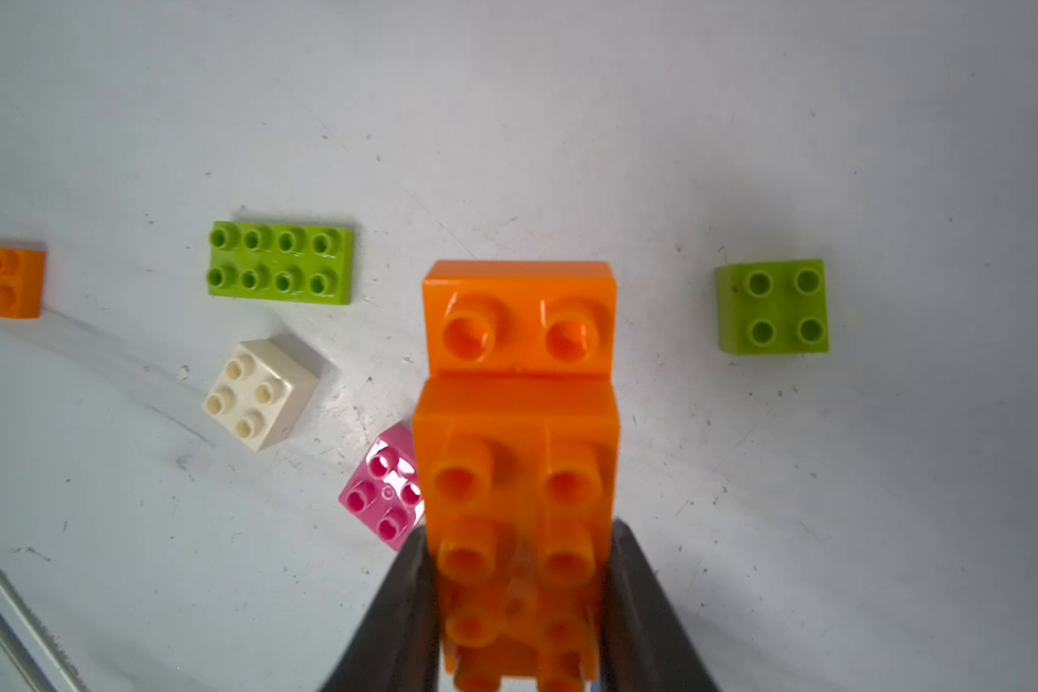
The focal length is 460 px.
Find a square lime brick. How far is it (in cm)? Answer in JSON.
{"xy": [771, 307], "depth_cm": 16.5}
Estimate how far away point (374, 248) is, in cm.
20.4
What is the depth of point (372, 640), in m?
0.065
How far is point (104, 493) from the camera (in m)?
0.213
